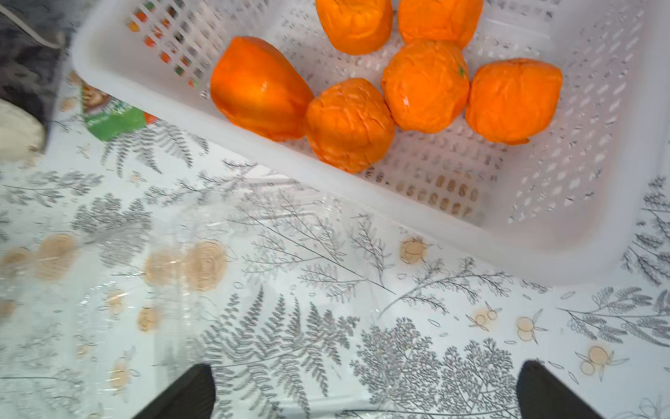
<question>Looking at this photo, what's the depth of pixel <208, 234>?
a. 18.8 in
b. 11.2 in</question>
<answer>b</answer>
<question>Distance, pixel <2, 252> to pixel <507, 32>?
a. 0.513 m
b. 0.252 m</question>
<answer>a</answer>
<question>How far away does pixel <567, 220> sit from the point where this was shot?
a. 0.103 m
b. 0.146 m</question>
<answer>b</answer>
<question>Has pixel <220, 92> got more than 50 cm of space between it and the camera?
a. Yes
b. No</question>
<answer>b</answer>
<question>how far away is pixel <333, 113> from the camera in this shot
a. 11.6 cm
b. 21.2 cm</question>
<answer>b</answer>
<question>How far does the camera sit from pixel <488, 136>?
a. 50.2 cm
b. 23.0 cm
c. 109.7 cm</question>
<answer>b</answer>
